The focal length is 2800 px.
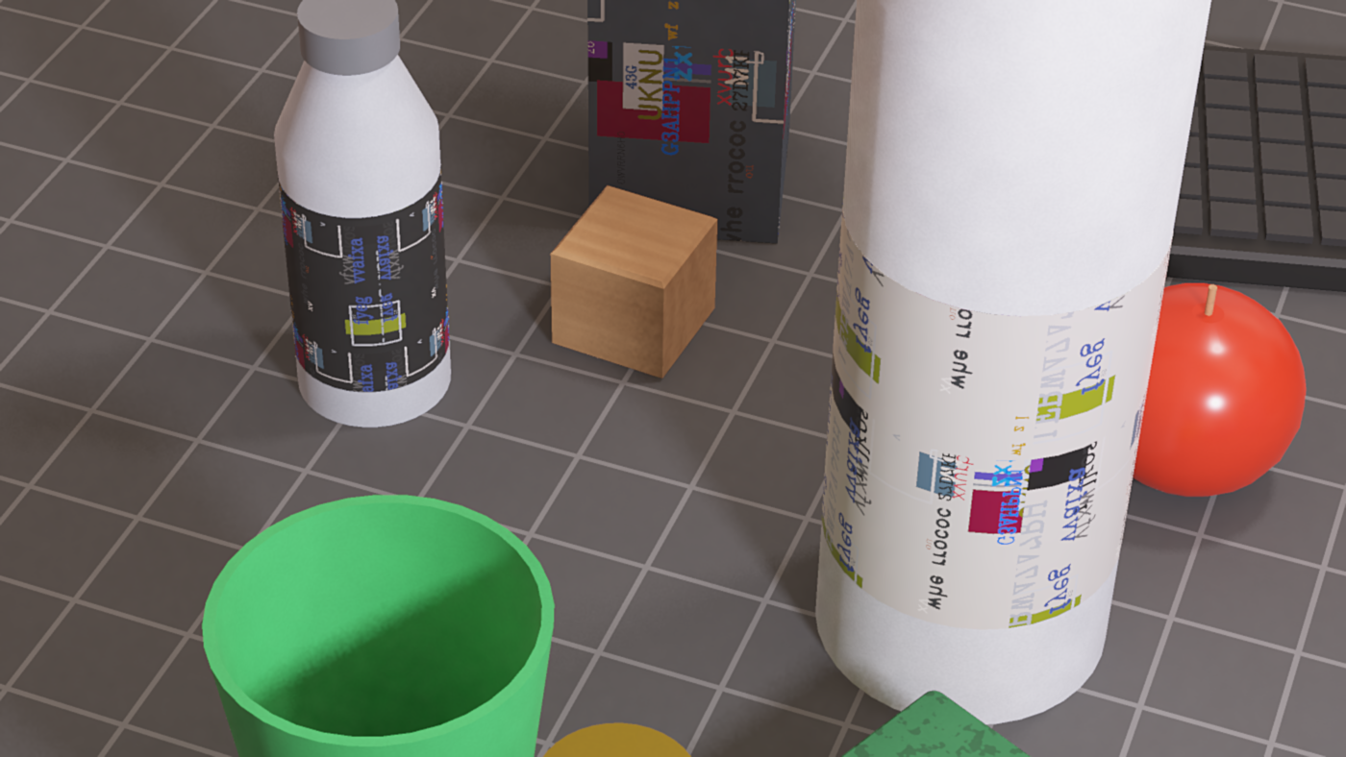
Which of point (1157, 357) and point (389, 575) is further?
point (1157, 357)

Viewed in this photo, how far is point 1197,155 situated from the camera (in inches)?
39.46

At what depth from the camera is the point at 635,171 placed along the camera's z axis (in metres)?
0.97

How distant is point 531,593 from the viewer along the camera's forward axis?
709 mm

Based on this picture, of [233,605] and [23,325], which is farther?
[23,325]

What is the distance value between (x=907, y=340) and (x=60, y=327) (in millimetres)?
344

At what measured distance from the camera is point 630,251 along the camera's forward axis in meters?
0.92

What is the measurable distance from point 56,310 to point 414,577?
0.27 meters

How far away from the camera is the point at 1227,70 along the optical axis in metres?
1.04

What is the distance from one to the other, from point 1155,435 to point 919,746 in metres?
0.15

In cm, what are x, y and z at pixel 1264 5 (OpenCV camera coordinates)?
(23.4, -14.8, 110.8)

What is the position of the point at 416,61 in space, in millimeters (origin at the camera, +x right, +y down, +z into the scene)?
(-98, -122, 1070)

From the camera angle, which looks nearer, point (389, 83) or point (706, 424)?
point (389, 83)

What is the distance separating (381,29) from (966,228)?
0.22 metres

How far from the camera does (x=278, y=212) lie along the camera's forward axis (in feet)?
3.27

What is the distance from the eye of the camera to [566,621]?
33.30 inches

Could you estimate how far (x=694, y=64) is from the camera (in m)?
0.94
